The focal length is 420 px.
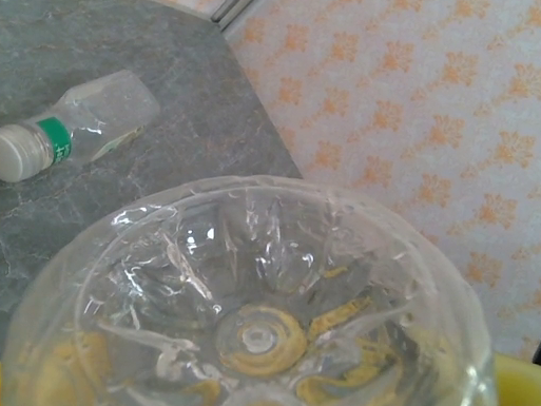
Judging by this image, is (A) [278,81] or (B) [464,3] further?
(A) [278,81]

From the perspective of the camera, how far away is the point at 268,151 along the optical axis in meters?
0.660

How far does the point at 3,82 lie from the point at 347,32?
1.759 ft

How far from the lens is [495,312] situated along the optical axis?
648 mm

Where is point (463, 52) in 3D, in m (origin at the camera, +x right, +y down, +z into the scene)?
(0.284, -0.222, 0.619)

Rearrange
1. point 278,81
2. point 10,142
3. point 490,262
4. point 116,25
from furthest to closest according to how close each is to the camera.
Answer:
point 278,81 > point 490,262 > point 116,25 > point 10,142

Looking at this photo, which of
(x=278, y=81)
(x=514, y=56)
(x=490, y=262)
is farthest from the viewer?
(x=278, y=81)

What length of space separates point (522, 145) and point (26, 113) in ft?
2.046

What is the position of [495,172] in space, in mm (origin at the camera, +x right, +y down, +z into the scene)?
(329, -45, 623)

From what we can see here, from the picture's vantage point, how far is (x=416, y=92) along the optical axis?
2.166 ft

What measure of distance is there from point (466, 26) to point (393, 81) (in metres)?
0.124

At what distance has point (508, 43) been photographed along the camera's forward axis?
0.590 metres

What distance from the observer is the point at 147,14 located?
0.588 meters

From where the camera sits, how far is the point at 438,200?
2.189 feet

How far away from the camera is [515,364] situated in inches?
2.89

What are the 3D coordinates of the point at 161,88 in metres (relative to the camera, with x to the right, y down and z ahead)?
(-0.141, -0.148, 0.526)

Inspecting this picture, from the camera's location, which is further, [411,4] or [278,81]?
[278,81]

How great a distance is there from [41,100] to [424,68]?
0.541 m

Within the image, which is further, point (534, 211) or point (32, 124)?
point (534, 211)

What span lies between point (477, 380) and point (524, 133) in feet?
2.071

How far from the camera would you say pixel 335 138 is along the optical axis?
736 mm

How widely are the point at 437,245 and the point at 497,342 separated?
0.168 meters

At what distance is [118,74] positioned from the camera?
1.266 feet
